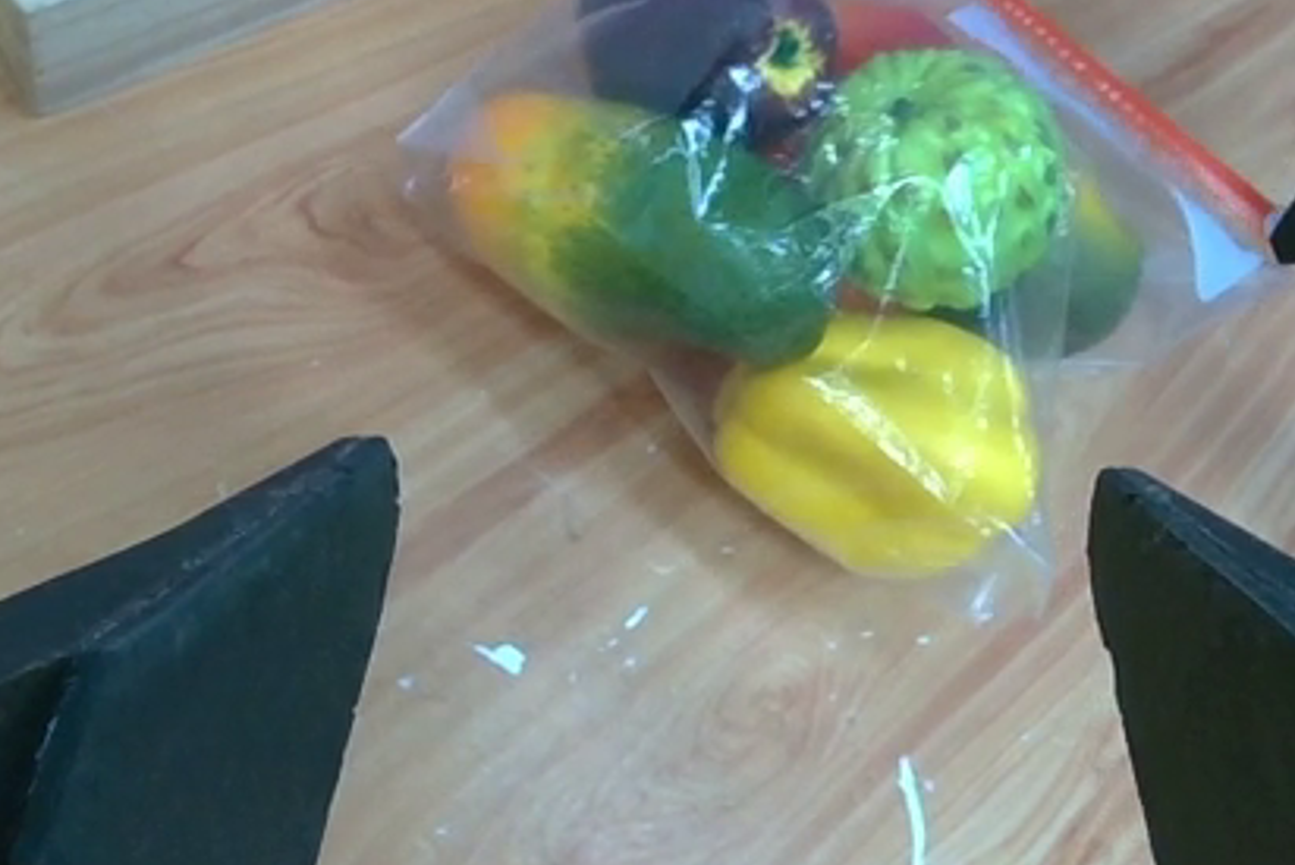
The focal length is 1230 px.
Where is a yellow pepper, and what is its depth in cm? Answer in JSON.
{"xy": [887, 441], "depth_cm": 34.1}
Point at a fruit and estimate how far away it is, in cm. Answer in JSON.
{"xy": [935, 149], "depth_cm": 32.6}
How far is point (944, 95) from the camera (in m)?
0.33
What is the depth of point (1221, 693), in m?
0.11
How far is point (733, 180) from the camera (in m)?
0.33
